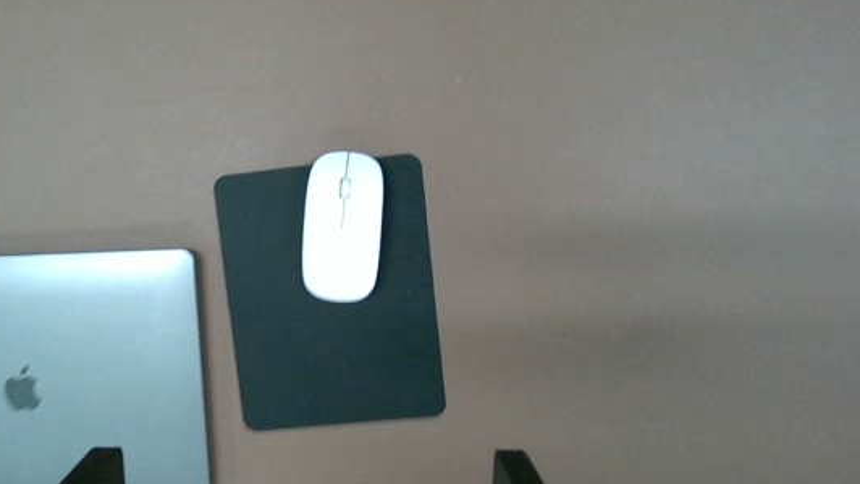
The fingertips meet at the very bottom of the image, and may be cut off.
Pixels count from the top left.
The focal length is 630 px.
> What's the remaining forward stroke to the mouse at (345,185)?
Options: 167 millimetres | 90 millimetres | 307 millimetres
307 millimetres
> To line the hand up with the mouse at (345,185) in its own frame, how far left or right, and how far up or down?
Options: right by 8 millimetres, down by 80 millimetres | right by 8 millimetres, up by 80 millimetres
right by 8 millimetres, up by 80 millimetres
